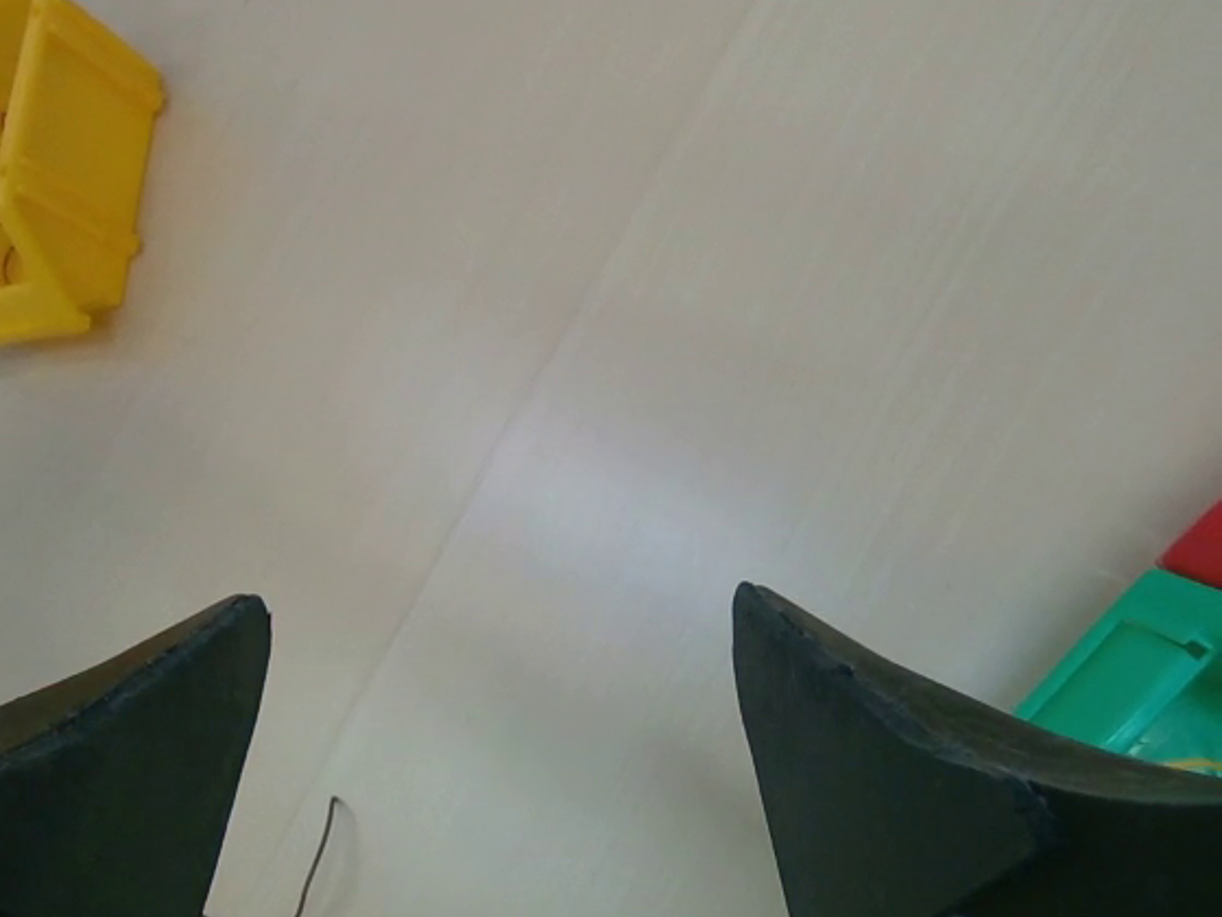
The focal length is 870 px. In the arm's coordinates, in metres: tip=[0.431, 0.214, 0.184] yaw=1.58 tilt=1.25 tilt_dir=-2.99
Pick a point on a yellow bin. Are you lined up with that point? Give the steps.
Yellow bin: pixel (3, 195)
Going straight down, the gripper lands at: (706, 698)
Error right in the picture: about -0.277 m
Error up in the picture: about 0.228 m
Picture right, in the arm's axes = (cos(yaw), sin(yaw)) = (cos(1.58), sin(1.58)) = (-0.009, 1.000)
Picture up, in the arm's axes = (-sin(yaw), cos(yaw)) = (-1.000, -0.009)
Move = error right * picture right + error up * picture up = -0.277 * (-0.009, 1.000) + 0.228 * (-1.000, -0.009) = (-0.226, -0.279) m
New position = tip + move = (0.431, 0.214) + (-0.226, -0.279) = (0.205, -0.065) m
Distance to move = sqrt((-0.226)^2 + (-0.279)^2) = 0.359 m
Lined up (within 0.02 m)? 0.359 >= 0.02, so no
